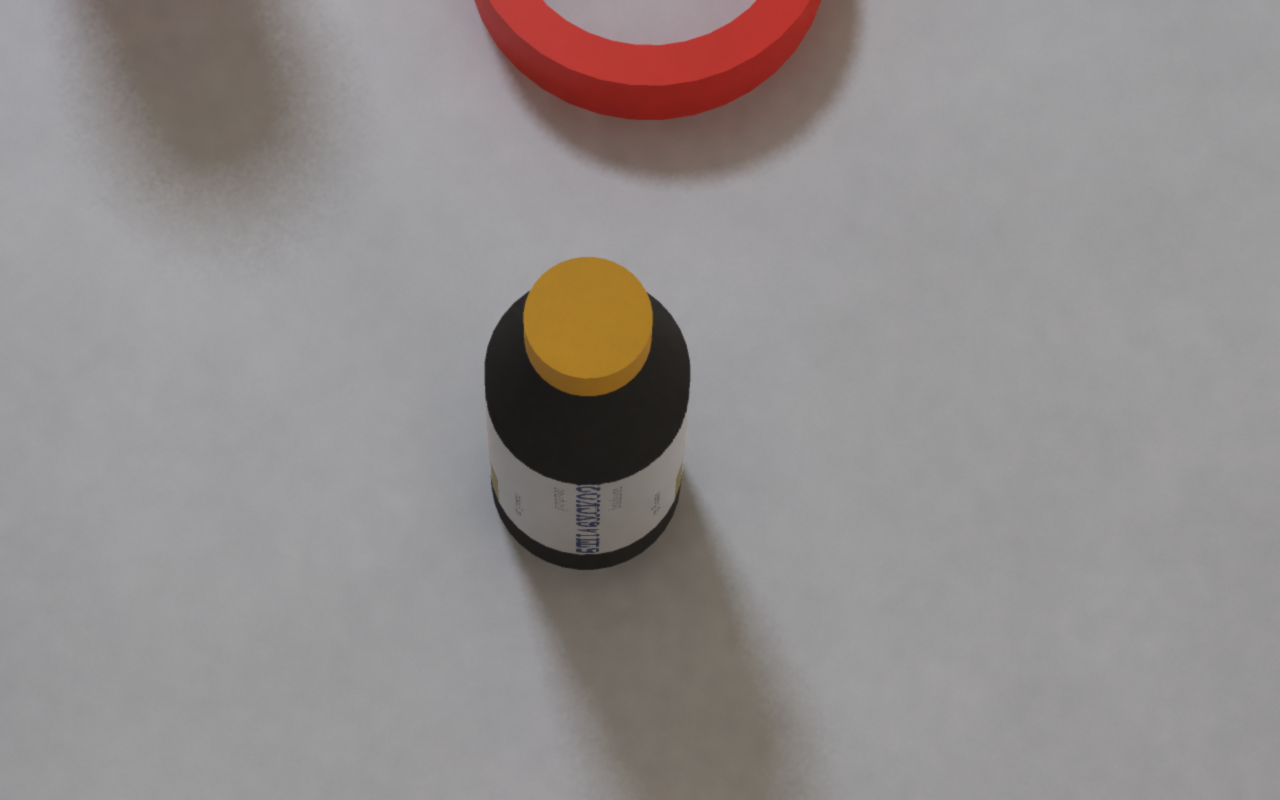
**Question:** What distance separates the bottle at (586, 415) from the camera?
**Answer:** 927 mm

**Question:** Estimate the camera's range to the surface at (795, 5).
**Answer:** 1049 mm

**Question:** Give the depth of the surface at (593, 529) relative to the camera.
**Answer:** 988 mm

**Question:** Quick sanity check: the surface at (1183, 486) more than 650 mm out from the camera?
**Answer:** Yes

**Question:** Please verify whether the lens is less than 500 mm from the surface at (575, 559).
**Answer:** No

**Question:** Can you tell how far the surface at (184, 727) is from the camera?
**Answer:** 1009 mm

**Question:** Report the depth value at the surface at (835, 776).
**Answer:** 1008 mm

